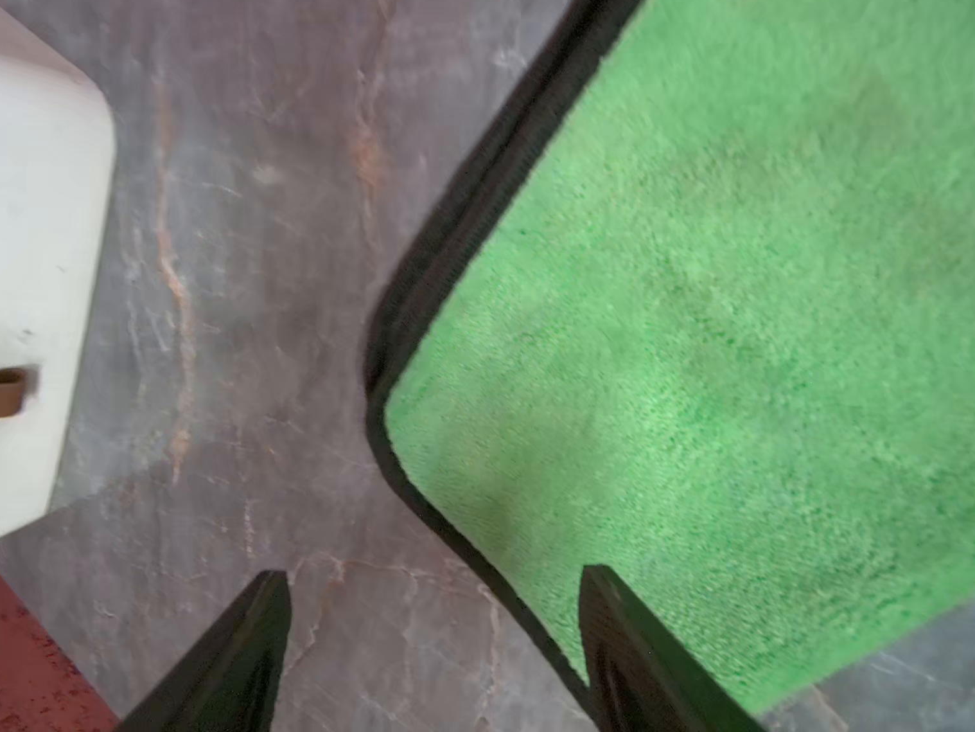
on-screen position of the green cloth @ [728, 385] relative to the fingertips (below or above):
Above.
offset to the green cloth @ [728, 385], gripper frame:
80 mm to the right, 25 mm up and 38 mm forward.
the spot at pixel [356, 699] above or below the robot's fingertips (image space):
Below.
